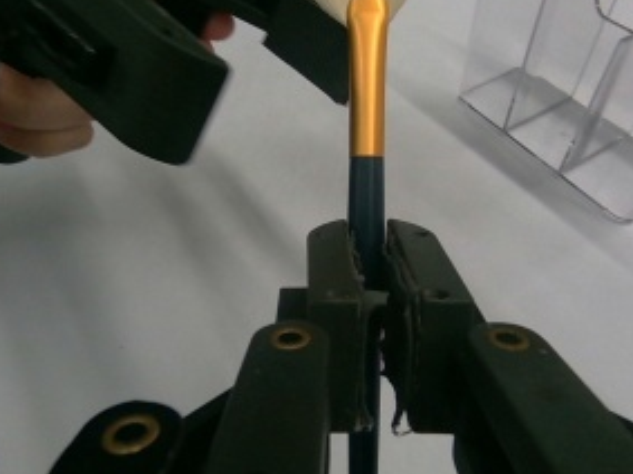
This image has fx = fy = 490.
- In this photo, does the spot at pixel (202,358) lie less than 90 mm from the point the shot was taken from? Answer yes or no.
= No
- How far does the spot at pixel (432,468) lie from the point of view of this shot, in mm? Number only.
= 181
- delta depth the spot at pixel (591,112) vs the spot at pixel (381,231), in mm? Number only.
= 136
- What is the direct line distance between the spot at pixel (227,233) and the spot at pixel (515,166), in mm? Number only.
= 164
- Depth check: which is nearer the camera, the spot at pixel (446,74) or the spot at pixel (515,166)?
= spot at pixel (515,166)
- Depth of the spot at pixel (227,233) from the viewer, in mm? Number only.
= 255
